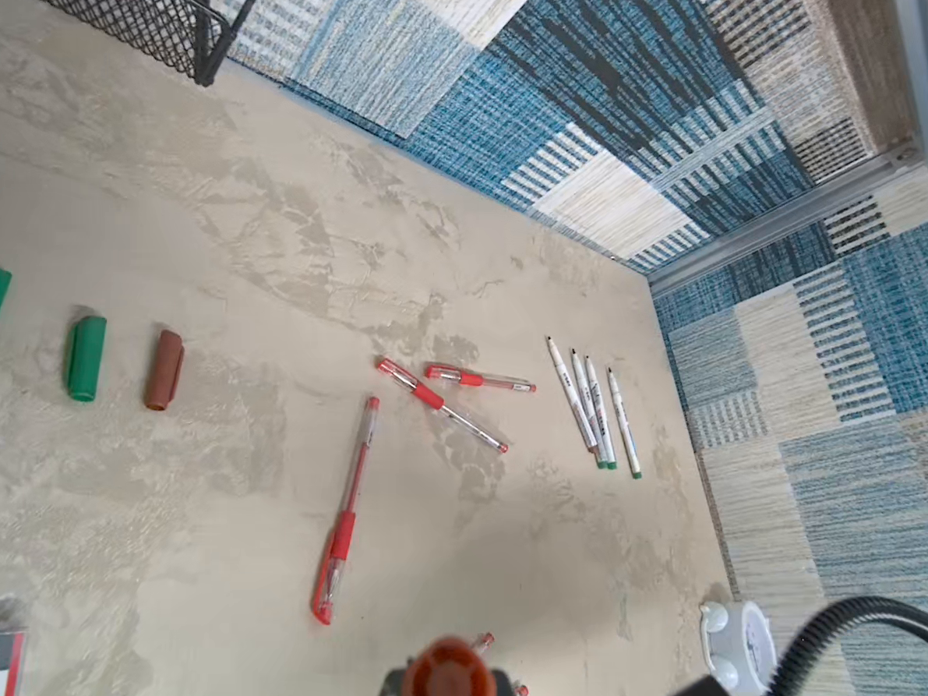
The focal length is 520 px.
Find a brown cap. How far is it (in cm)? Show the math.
Pixel: (170, 344)
Edges: (155, 410), (175, 333)
Apparent size = √((175 - 155)² + (410 - 333)²) = 80 px
Real size ≈ 4.4 cm
Distance from the camera = focal length · real size / apparent size = 520 · 4.4 / 80 = 28.6 cm
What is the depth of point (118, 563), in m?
0.259
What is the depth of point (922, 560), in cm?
63.7
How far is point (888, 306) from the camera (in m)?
0.678
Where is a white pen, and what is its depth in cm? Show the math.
Pixel: (627, 435)
Edges: (608, 369), (638, 479)
Apparent size = √((638 - 608)² + (479 - 369)²) = 114 px
Real size ≈ 13.8 cm
Distance from the camera = focal length · real size / apparent size = 520 · 13.8 / 114 = 62.9 cm
